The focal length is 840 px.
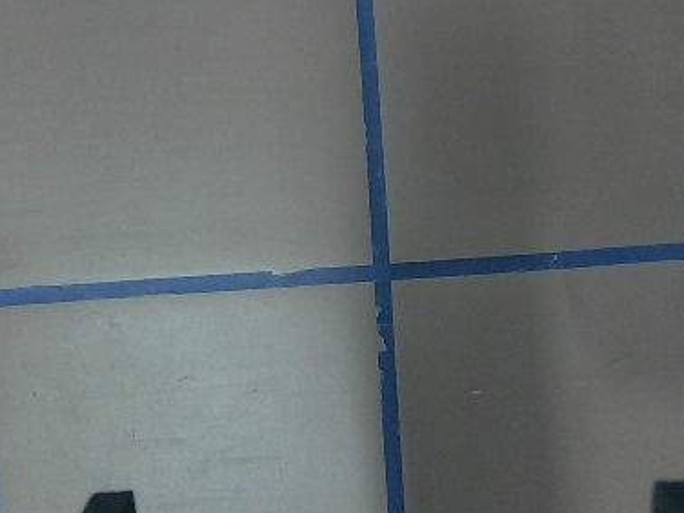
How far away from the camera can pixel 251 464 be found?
50.4 cm

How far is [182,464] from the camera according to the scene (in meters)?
0.50

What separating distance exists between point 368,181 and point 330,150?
2.9 cm

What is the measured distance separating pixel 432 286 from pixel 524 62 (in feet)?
0.46

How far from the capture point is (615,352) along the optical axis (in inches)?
19.72

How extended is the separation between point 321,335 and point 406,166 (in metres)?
0.11

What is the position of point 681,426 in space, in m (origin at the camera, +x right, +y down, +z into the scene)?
(0.199, 0.099, 0.506)

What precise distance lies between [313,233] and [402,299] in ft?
0.21

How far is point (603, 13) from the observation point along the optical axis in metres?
0.48

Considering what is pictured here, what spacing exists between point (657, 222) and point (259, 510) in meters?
0.29

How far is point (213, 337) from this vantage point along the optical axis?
0.50m

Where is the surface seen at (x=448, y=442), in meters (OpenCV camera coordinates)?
(0.062, 0.109, 0.504)

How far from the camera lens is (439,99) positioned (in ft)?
1.59

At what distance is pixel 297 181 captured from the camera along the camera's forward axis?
48.9 centimetres

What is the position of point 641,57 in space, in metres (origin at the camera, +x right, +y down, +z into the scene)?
(0.173, -0.115, 0.485)

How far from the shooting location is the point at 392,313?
496 mm

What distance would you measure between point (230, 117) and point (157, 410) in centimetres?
17.7

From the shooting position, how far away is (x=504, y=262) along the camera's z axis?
19.47 inches
